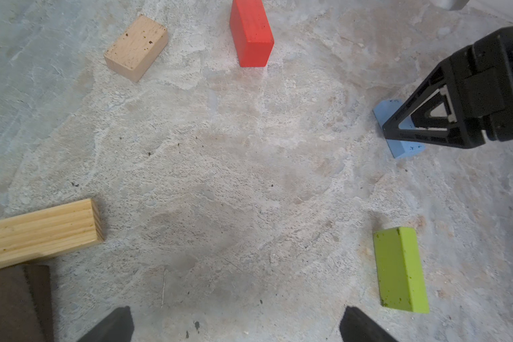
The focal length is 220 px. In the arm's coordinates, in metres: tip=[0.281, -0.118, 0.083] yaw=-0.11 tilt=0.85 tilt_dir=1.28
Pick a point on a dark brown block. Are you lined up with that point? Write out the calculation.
Dark brown block: pixel (8, 296)
Going straight down, the gripper lands at: (212, 303)
Offset right in the image ≈ -0.120 m
Offset up in the image ≈ 0.008 m
Image right, in the arm's axes = (cos(yaw), sin(yaw)) = (cos(-0.11), sin(-0.11)) = (0.994, -0.110)
Image up, in the arm's axes = (-sin(yaw), cos(yaw)) = (0.110, 0.994)
Move = offset right × image right + offset up × image up = -0.120 × (0.994, -0.110) + 0.008 × (0.110, 0.994) = (-0.118, 0.021) m
New position = tip + move = (0.281, -0.118) + (-0.118, 0.021) = (0.163, -0.097) m
Length of the move = √((-0.118)² + 0.021²) = 0.120 m
Lined up (within 0.02 m)? 0.120 ≥ 0.02, so no
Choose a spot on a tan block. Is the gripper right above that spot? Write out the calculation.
Tan block: pixel (130, 55)
Going straight down, the gripper lands at: (212, 303)
Offset right in the image ≈ -0.082 m
Offset up in the image ≈ 0.191 m
Image right, in the arm's axes = (cos(yaw), sin(yaw)) = (cos(-0.11), sin(-0.11)) = (0.994, -0.110)
Image up, in the arm's axes = (-sin(yaw), cos(yaw)) = (0.110, 0.994)
Move = offset right × image right + offset up × image up = -0.082 × (0.994, -0.110) + 0.191 × (0.110, 0.994) = (-0.060, 0.199) m
New position = tip + move = (0.281, -0.118) + (-0.060, 0.199) = (0.221, 0.081) m
Length of the move = √((-0.060)² + 0.199²) = 0.208 m
Lined up (within 0.02 m)? 0.208 ≥ 0.02, so no
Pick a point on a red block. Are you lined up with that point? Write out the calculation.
Red block: pixel (253, 38)
Going straight down, the gripper lands at: (212, 303)
Offset right in the image ≈ 0.027 m
Offset up in the image ≈ 0.219 m
Image right, in the arm's axes = (cos(yaw), sin(yaw)) = (cos(-0.11), sin(-0.11)) = (0.994, -0.110)
Image up, in the arm's axes = (-sin(yaw), cos(yaw)) = (0.110, 0.994)
Move = offset right × image right + offset up × image up = 0.027 × (0.994, -0.110) + 0.219 × (0.110, 0.994) = (0.051, 0.215) m
New position = tip + move = (0.281, -0.118) + (0.051, 0.215) = (0.332, 0.097) m
Length of the move = √(0.051² + 0.215²) = 0.221 m
Lined up (within 0.02 m)? 0.221 ≥ 0.02, so no
